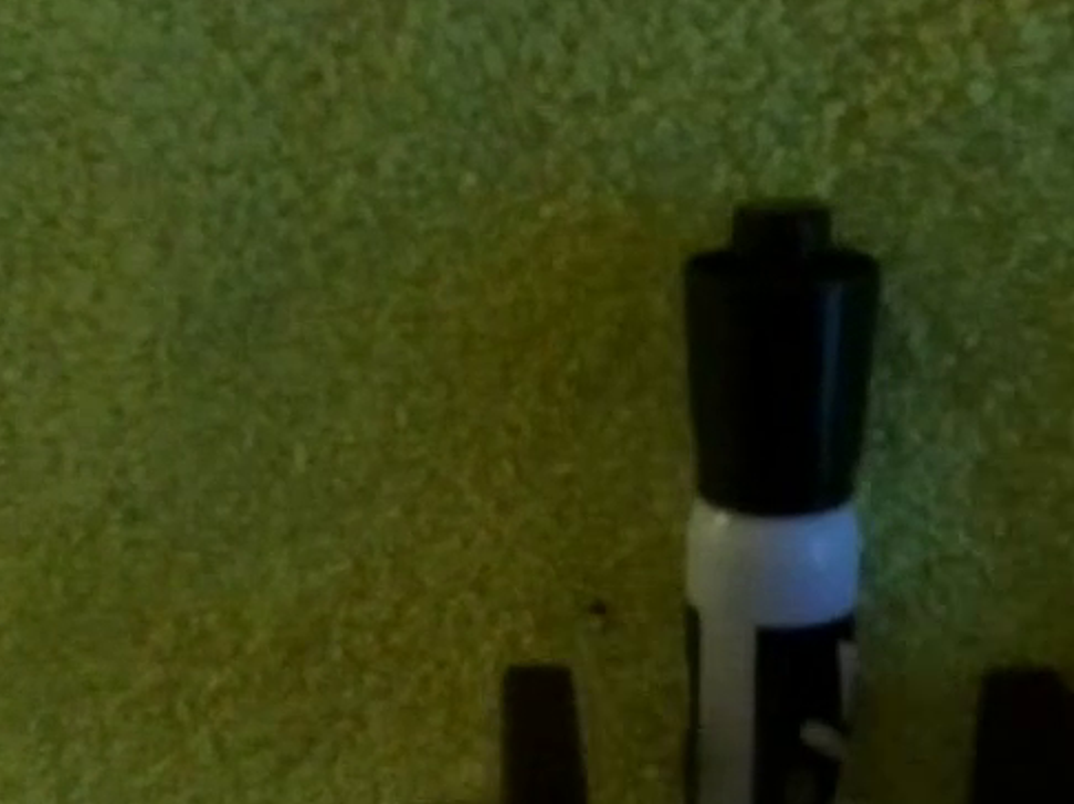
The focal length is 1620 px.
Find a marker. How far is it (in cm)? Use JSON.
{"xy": [781, 288], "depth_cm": 14.7}
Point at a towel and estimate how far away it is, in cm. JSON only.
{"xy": [65, 140], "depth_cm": 17.8}
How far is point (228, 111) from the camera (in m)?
0.171
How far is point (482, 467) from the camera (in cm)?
17.7
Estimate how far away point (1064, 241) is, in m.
0.152
